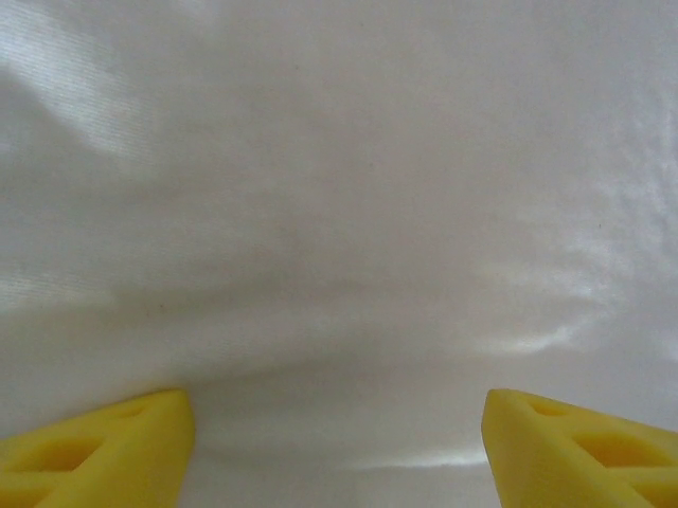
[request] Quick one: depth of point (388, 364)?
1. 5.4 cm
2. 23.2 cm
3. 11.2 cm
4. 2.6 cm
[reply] 3. 11.2 cm
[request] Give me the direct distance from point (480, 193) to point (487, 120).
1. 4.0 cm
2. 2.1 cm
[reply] 2. 2.1 cm
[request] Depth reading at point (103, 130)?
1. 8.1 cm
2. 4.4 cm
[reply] 1. 8.1 cm
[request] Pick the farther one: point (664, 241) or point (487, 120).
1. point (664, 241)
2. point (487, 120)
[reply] 1. point (664, 241)
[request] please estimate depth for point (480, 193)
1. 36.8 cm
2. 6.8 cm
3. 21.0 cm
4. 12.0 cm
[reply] 4. 12.0 cm
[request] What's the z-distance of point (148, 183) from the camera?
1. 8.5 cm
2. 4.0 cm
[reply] 1. 8.5 cm
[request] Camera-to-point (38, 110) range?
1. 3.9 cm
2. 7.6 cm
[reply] 2. 7.6 cm
